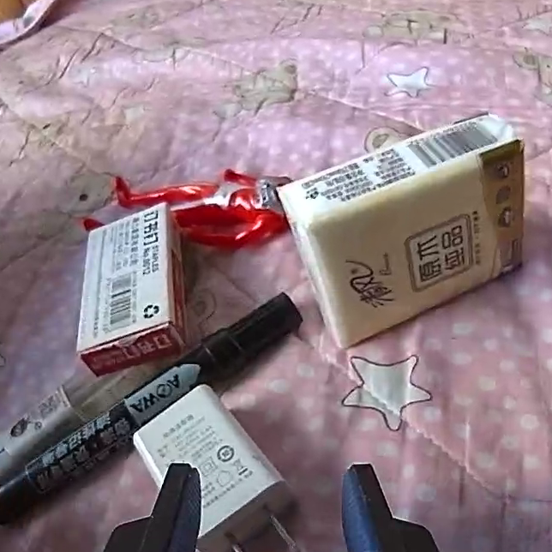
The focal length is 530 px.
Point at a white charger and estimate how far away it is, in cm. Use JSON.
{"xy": [245, 495], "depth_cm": 13.5}
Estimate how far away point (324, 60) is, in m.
0.291
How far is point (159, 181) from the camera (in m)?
0.263
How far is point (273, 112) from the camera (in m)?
0.268
